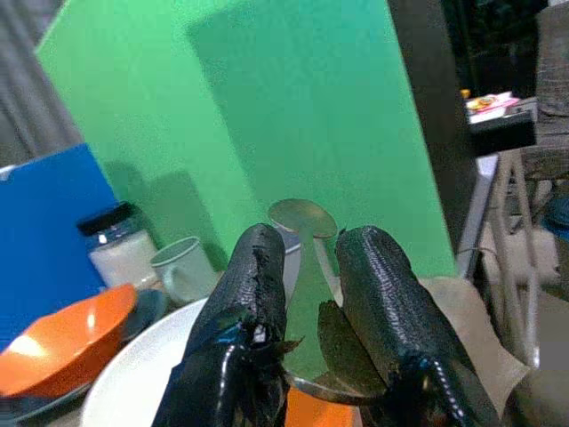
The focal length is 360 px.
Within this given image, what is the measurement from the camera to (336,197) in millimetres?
376

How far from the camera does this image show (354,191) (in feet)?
1.18

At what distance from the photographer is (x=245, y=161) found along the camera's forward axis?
17.24 inches

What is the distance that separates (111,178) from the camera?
2.213 feet

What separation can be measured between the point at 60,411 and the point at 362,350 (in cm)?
43.7

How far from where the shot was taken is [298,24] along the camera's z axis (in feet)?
1.05

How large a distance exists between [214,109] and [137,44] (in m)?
0.15

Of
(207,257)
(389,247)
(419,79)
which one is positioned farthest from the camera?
(207,257)

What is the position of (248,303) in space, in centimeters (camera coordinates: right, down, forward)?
(-0.7, 1.7, 6.7)

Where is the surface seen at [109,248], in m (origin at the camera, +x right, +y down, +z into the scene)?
(-0.297, 0.066, 0.610)

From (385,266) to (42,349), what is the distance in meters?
0.55

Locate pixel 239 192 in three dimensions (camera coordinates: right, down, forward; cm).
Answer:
(-5.8, -2.2, 46.9)

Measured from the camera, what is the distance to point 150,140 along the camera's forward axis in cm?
54.3

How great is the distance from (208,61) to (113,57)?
0.20 meters

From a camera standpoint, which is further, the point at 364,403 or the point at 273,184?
the point at 273,184

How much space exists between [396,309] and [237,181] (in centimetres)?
40.7

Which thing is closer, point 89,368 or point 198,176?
point 89,368

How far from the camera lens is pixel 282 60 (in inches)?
13.67

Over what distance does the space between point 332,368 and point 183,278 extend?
0.44 metres

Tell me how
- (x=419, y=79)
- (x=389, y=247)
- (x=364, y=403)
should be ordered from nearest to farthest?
1. (x=364, y=403)
2. (x=389, y=247)
3. (x=419, y=79)

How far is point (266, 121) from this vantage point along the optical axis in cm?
39.2

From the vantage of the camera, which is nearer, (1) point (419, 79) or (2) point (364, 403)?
(2) point (364, 403)

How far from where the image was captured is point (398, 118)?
0.990ft
